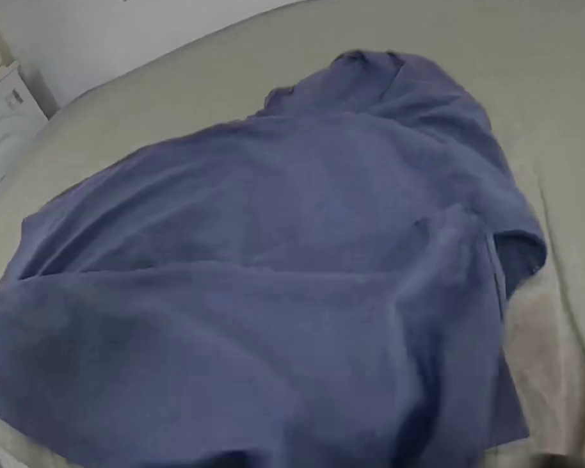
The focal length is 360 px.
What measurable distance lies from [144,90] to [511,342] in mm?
875

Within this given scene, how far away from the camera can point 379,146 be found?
0.296 meters

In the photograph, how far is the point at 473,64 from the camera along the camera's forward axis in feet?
1.065

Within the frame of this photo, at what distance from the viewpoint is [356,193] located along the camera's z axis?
0.902 feet

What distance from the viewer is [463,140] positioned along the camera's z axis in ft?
0.827

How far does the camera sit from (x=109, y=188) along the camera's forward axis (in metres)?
0.444

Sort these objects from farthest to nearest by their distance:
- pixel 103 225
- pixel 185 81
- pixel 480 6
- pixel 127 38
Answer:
pixel 127 38 > pixel 185 81 > pixel 480 6 > pixel 103 225

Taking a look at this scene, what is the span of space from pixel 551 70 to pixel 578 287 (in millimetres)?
258

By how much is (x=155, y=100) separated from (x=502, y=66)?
0.583m

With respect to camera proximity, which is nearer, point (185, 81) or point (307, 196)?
point (307, 196)

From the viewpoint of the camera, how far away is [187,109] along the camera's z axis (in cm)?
51.6

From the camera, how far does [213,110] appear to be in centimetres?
46.2

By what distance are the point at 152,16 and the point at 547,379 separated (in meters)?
1.461

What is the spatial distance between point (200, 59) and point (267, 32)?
167 millimetres

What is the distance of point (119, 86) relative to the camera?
3.564ft

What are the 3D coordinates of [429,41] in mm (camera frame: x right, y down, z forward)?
(155, -252, 405)

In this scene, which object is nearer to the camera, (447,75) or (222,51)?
(447,75)

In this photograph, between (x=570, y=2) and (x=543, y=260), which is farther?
(x=570, y=2)

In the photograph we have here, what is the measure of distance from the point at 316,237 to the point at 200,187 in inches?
6.41

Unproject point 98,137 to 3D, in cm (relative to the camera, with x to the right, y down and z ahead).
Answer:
(-39.0, -19.7, 66.4)

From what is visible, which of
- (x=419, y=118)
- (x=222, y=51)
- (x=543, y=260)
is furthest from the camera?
(x=222, y=51)

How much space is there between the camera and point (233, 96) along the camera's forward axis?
1.558 ft

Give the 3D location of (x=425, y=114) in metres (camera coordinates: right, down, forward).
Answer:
(0.103, -0.100, 0.275)
